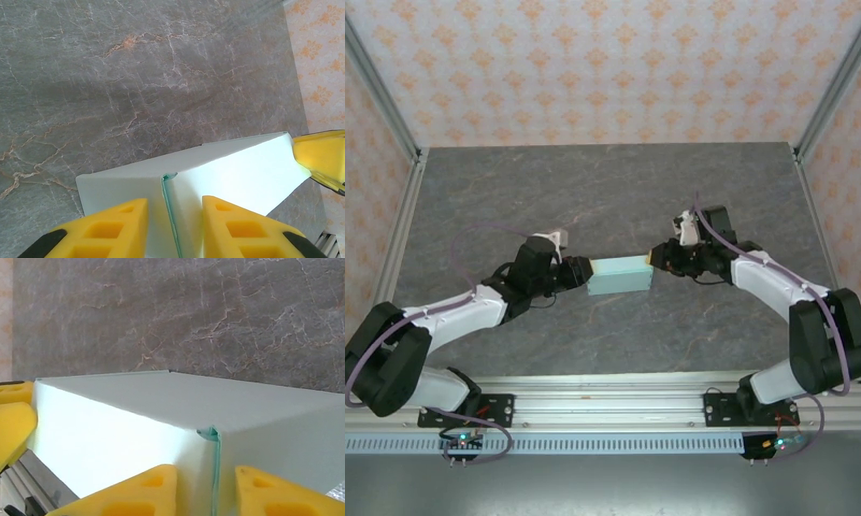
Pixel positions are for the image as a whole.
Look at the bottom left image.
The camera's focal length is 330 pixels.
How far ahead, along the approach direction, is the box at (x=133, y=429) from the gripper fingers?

2.1 cm ahead.

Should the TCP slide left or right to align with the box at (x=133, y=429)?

Should be left.

